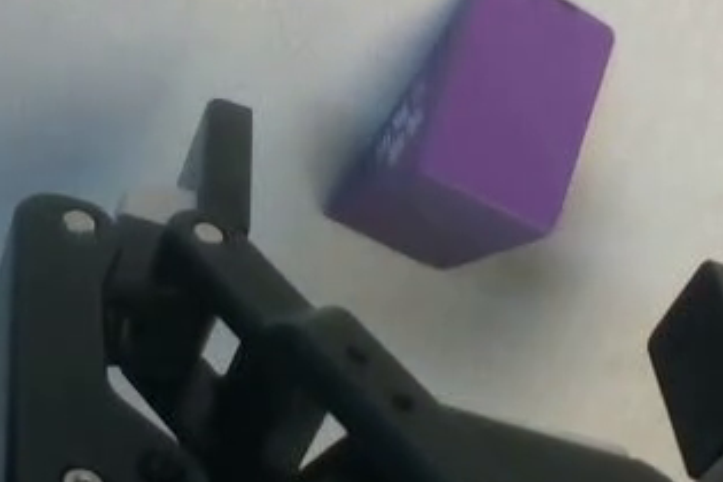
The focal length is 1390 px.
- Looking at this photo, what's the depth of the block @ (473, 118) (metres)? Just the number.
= 0.240
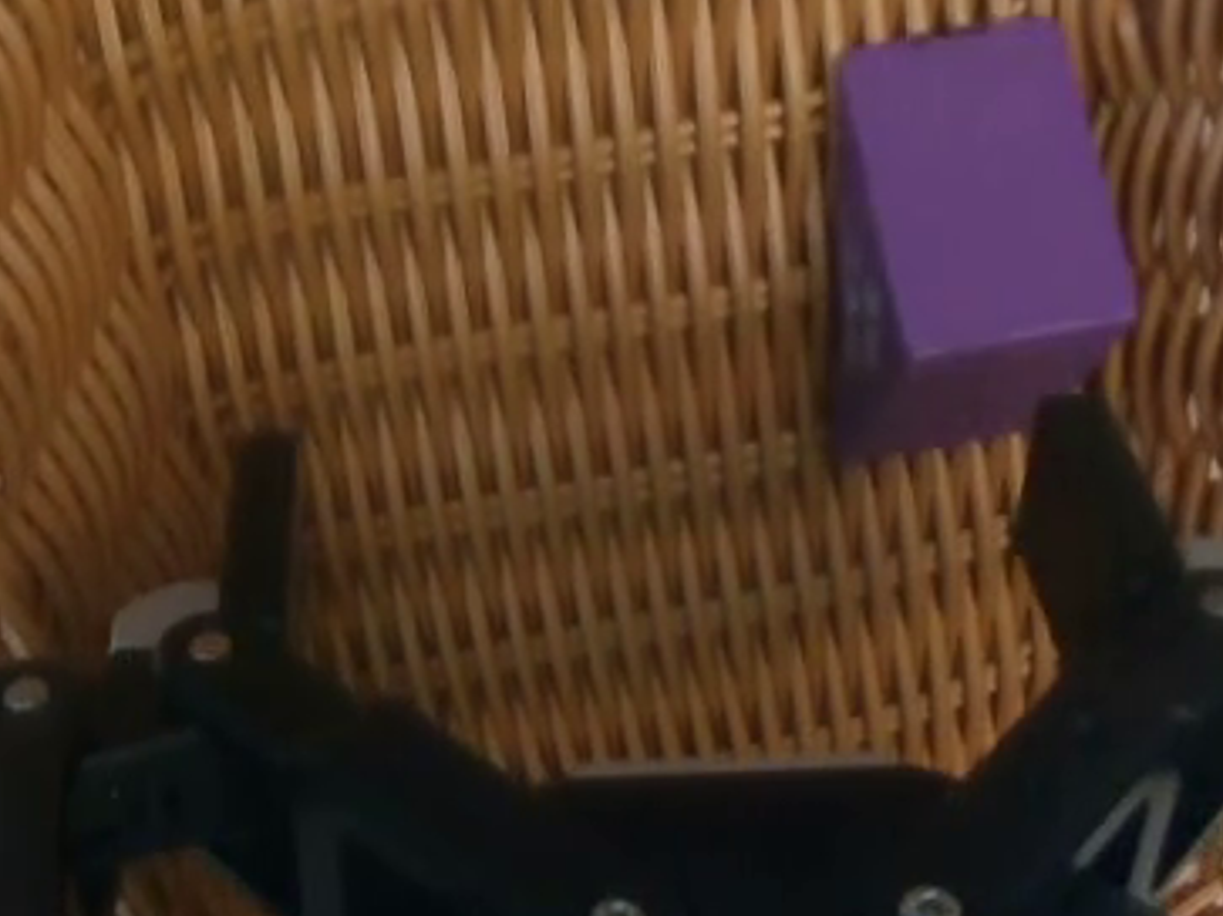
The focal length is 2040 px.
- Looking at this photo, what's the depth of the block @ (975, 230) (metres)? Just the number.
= 0.271
